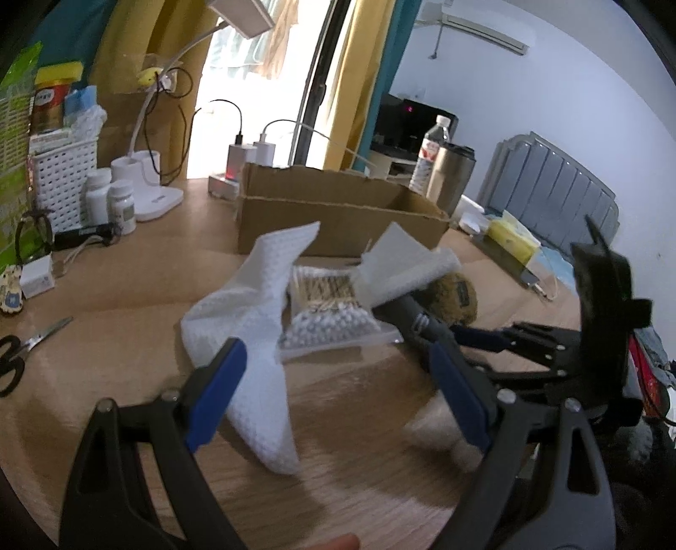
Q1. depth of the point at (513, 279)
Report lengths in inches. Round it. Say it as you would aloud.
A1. fifteen inches

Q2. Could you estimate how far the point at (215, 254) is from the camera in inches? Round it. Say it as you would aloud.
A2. ten inches

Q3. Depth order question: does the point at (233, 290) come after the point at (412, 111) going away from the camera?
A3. nope

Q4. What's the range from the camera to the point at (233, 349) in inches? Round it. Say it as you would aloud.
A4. four inches

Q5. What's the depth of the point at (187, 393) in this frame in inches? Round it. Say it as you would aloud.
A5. three inches

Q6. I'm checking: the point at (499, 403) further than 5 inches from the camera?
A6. nope

